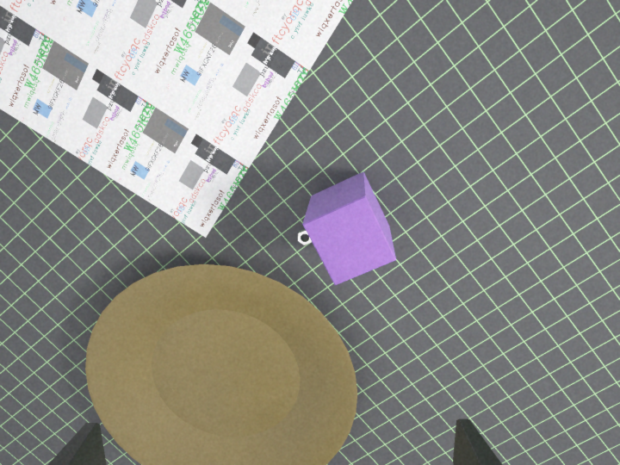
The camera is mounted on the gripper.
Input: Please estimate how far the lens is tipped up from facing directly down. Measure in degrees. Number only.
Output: 20
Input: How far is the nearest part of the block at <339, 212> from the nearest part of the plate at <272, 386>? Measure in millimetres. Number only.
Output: 37
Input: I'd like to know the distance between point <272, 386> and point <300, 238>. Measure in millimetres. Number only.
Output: 129
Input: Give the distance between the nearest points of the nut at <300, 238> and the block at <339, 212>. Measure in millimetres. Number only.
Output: 11
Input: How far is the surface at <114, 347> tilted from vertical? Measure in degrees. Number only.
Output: 65
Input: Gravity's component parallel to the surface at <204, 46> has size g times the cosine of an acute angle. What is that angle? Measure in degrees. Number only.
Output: 90
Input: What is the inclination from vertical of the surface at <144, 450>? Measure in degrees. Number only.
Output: 65
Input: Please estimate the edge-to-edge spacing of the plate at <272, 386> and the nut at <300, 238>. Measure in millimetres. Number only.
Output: 32
